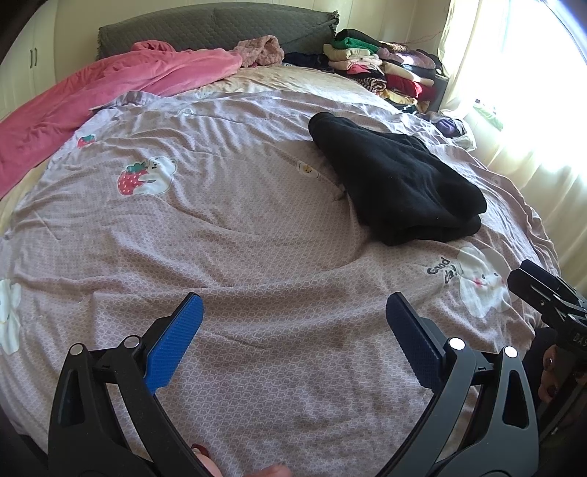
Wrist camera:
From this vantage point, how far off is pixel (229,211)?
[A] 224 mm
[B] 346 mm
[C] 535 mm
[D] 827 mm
A
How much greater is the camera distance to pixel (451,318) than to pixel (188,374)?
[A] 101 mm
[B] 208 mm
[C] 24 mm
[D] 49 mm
D
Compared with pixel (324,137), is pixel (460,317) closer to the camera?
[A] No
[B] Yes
B
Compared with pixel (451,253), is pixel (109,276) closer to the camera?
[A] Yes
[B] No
A
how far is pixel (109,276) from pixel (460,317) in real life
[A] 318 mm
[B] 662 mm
A
